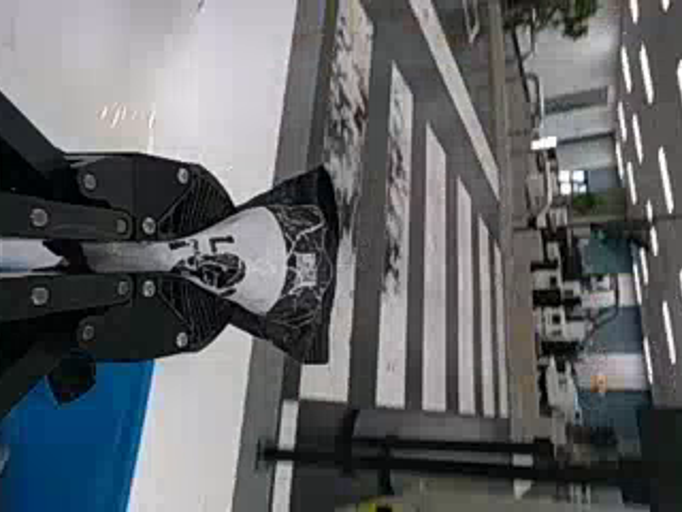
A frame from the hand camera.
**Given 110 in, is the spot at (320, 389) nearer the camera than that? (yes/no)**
yes

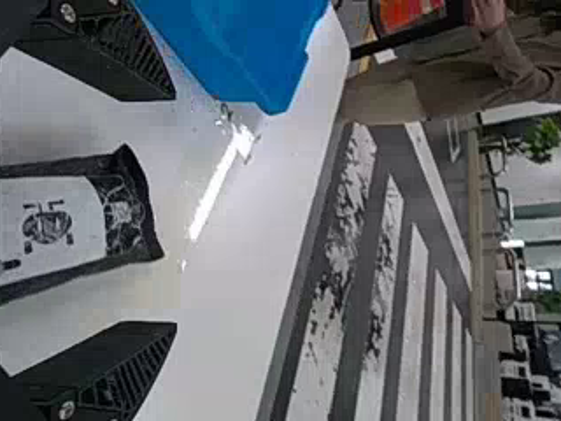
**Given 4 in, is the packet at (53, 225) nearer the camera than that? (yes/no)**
no

